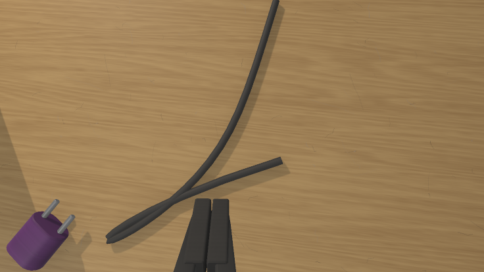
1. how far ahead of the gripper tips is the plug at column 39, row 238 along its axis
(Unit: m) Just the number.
0.038
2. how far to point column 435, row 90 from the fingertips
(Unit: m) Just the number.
0.207
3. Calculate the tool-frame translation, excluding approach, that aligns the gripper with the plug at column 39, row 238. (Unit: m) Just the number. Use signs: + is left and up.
(0.137, -0.067)
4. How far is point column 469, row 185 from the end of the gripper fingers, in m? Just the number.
0.204
